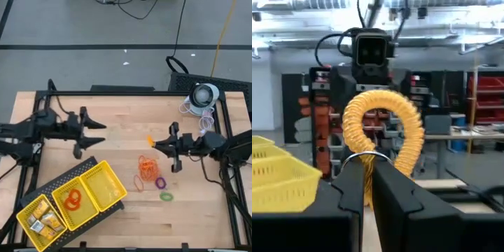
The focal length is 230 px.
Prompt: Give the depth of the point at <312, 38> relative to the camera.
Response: 4.4m

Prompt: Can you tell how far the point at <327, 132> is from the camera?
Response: 2.6m

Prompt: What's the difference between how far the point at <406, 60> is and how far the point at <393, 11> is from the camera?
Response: 1.0m

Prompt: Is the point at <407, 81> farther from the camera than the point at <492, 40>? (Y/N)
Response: N

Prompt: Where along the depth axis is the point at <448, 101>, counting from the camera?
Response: 5.0m

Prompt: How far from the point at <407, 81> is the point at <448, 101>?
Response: 4.9m

